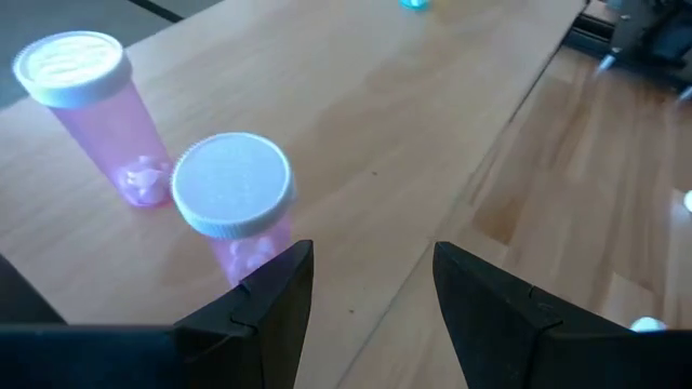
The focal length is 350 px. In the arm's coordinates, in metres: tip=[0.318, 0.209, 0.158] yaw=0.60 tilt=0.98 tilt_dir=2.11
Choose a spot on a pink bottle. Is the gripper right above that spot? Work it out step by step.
Pink bottle: at (72, 66)
Where the gripper would land: (369, 290)
Offset right in the image ≈ -0.087 m
Offset up in the image ≈ 0.035 m
Image right, in the arm's axes = (cos(yaw), sin(yaw)) = (cos(0.60), sin(0.60)) = (0.825, 0.565)
Image up, in the arm's axes = (-sin(yaw), cos(yaw)) = (-0.565, 0.825)
Move = offset right * image right + offset up * image up = -0.087 * (0.825, 0.565) + 0.035 * (-0.565, 0.825) = (-0.092, -0.020) m
New position = tip + move = (0.318, 0.209) + (-0.092, -0.020) = (0.226, 0.189) m
Length of the move = sqrt((-0.092)^2 + (-0.020)^2) = 0.094 m
Lined up (within 0.02 m)? 0.094 >= 0.02, so no
